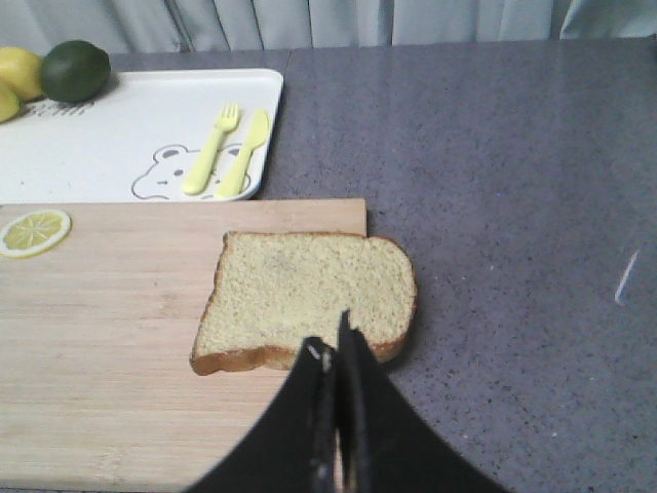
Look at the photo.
How far left or right of the fingertips is the bread located at (283, 287)?
A. 3.4 cm to the right
B. 3.4 cm to the left
B.
depth from camera for the yellow cutlery located at (231, 185)
A. 77.2 cm
B. 29.7 cm
C. 47.9 cm
C.
Would lining up on the yellow cutlery located at (231, 185) mean heading right?
A. Yes
B. No
B.
